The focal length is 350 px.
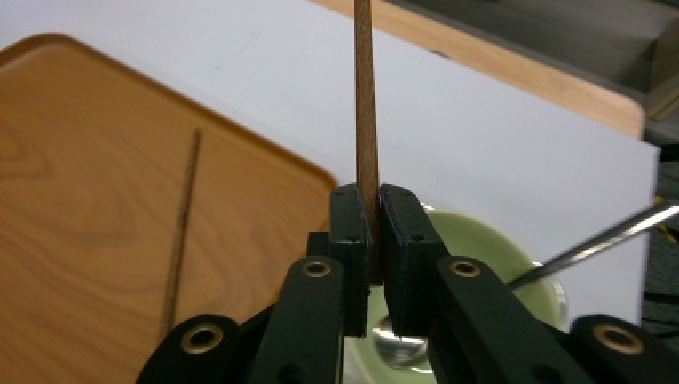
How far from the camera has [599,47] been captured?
4.866 ft

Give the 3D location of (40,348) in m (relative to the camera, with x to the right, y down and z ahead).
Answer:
(-0.190, 0.100, 0.221)

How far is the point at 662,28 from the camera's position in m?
1.590

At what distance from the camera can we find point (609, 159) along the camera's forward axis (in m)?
0.343

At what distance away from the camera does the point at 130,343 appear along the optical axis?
0.741ft

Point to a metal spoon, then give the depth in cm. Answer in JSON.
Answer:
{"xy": [598, 240], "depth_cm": 18.5}

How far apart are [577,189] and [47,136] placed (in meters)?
0.485

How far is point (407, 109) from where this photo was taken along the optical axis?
0.360 metres

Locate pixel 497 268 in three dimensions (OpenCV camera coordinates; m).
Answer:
(0.102, 0.048, 0.221)

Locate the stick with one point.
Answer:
[365,96]

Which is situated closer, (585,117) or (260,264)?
(260,264)

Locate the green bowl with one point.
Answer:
(489, 256)

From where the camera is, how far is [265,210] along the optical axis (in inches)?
11.17

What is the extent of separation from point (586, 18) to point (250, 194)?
1.964m

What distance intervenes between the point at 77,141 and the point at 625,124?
0.573m

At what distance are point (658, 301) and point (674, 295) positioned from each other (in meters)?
0.054

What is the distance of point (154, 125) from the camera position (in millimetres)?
322

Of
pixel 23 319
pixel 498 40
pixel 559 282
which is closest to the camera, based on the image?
pixel 23 319

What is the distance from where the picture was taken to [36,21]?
1.284 feet

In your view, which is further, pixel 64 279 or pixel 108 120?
pixel 108 120
